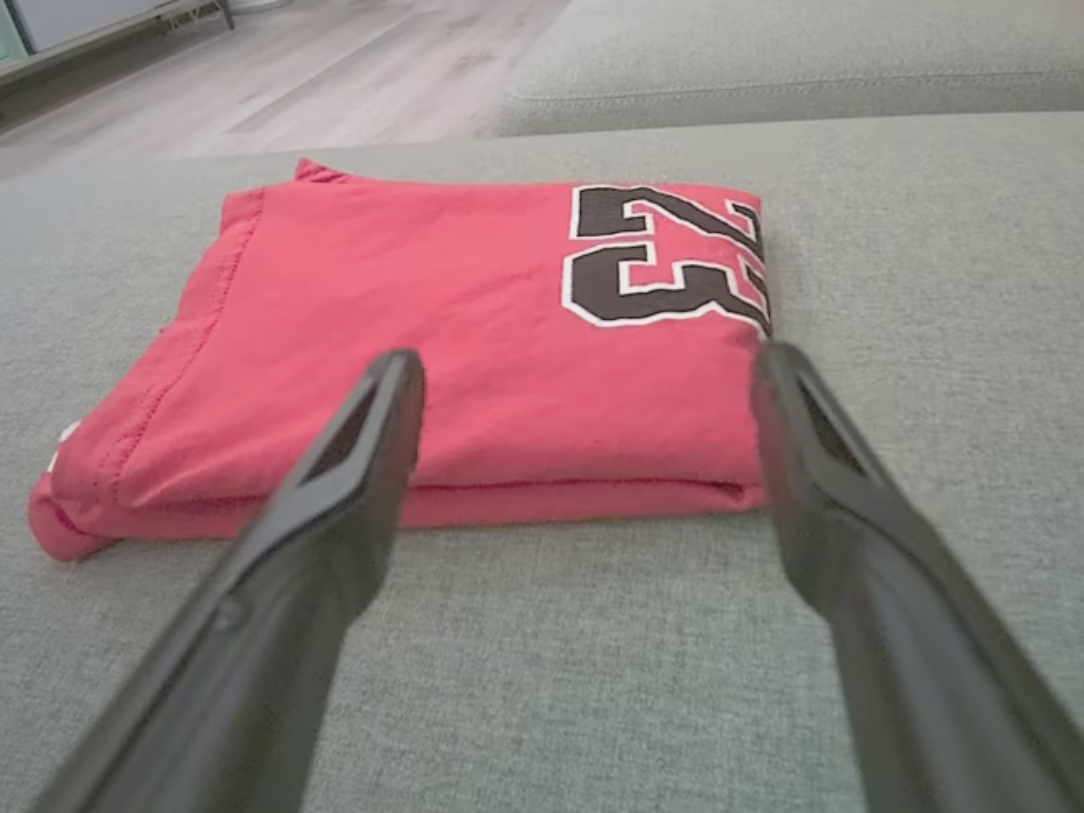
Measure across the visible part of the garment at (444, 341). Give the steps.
Real span ≈ 19.6 cm
Opposite edges: (136, 364), (770, 317)
Span in the image = √((770 - 136)² + (364 - 317)²) = 636 px
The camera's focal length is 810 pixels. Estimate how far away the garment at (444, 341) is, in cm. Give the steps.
Depth = focal length · real span / span in the image = 810 · 19.6 / 636 = 25.0 cm
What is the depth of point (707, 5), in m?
0.76
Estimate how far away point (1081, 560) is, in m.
0.18
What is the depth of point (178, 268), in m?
0.37
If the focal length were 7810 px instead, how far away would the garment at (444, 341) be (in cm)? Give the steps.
Depth = focal length · real span / span in the image = 7810 · 19.6 / 636 = 240.7 cm
